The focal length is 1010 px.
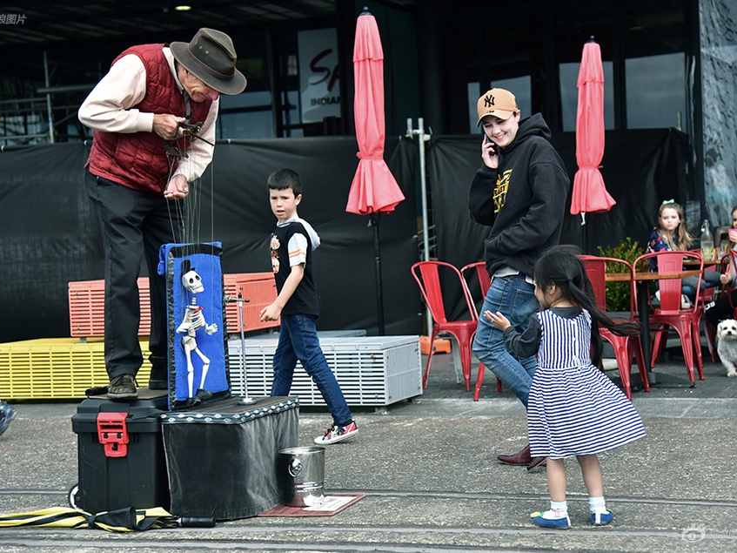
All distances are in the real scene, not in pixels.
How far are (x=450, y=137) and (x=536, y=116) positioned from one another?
561 cm

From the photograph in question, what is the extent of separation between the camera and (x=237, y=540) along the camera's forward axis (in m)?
3.98

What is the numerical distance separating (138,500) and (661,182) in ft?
31.3

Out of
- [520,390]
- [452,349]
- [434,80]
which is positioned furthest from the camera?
[434,80]

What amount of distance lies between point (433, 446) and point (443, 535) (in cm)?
185

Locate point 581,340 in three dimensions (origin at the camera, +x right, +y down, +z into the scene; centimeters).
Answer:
(88, 26, 416)

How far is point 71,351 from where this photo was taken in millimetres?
8411

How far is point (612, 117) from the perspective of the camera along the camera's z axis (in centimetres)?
1494

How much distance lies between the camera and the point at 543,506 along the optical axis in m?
4.32

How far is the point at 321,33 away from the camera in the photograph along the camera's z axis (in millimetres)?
16243

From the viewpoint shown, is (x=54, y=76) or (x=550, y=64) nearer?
(x=550, y=64)

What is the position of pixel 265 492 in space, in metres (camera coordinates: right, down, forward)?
(-0.45, 0.95, 4.40)

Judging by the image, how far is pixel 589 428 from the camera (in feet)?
13.0

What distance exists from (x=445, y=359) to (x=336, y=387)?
452cm

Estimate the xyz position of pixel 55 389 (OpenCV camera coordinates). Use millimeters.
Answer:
(-2643, 955, 8456)

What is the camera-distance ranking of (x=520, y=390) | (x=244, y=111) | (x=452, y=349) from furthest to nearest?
(x=244, y=111) > (x=452, y=349) > (x=520, y=390)

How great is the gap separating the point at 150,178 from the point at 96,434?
1185 millimetres

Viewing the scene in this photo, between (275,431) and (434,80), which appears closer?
(275,431)

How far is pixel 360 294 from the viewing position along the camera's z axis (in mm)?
10687

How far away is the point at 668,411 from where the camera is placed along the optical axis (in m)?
6.56

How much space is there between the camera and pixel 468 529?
400cm

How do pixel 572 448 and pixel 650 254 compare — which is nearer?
pixel 572 448

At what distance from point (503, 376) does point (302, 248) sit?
1.35 meters
